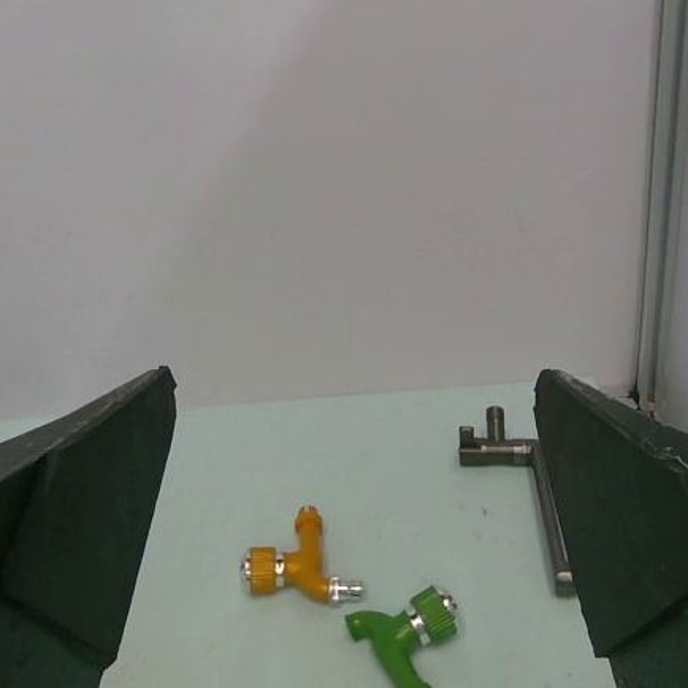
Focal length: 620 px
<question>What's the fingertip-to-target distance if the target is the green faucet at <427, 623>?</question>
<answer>39.1 centimeters</answer>
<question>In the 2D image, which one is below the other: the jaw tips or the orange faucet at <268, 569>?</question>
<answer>the orange faucet at <268, 569></answer>
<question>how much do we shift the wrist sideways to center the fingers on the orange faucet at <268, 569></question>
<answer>7.6 centimeters to the left</answer>
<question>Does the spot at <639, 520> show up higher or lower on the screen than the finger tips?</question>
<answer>lower</answer>
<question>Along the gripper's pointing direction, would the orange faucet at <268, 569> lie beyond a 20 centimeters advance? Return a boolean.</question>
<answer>false</answer>
